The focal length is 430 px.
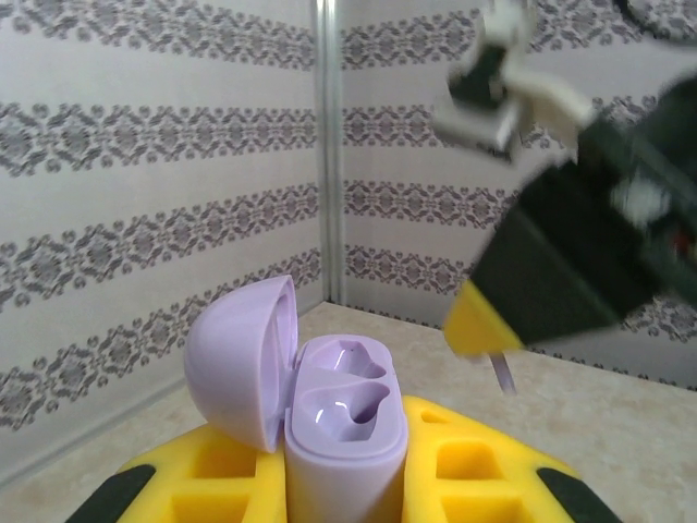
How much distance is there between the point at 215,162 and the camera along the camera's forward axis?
63.7cm

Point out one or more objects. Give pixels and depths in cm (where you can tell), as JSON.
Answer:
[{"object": "lilac charging case", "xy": [345, 418], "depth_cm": 7.8}, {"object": "lid", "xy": [234, 361], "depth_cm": 6.4}, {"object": "thin lilac stem", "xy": [504, 376]}]

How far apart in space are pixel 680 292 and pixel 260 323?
135 mm

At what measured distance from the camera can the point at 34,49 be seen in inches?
16.87

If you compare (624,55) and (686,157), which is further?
(624,55)

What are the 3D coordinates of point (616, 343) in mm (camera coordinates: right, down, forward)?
(426, 121, 655)

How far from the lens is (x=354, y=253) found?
2.912ft

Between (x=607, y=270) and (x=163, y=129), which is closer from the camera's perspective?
(x=607, y=270)

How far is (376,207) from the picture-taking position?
830 millimetres

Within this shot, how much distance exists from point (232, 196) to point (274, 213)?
10.3cm

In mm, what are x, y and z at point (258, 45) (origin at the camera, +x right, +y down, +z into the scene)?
(-130, -346, 671)

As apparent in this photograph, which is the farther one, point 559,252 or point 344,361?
point 559,252

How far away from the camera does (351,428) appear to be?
0.251 feet

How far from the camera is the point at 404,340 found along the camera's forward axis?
0.712m

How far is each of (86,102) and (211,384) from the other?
530mm

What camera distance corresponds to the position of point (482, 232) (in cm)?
72.8

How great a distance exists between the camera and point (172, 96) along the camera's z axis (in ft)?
1.844

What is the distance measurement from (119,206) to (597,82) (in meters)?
0.653
